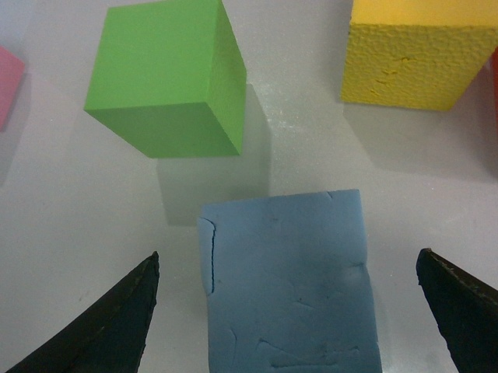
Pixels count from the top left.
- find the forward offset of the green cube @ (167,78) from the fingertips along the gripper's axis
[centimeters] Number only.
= 7.1
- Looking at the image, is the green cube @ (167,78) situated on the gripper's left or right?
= left
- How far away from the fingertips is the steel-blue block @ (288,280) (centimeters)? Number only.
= 1.1
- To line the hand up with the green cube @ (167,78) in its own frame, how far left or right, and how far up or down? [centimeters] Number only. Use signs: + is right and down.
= [-4.5, -4.4]
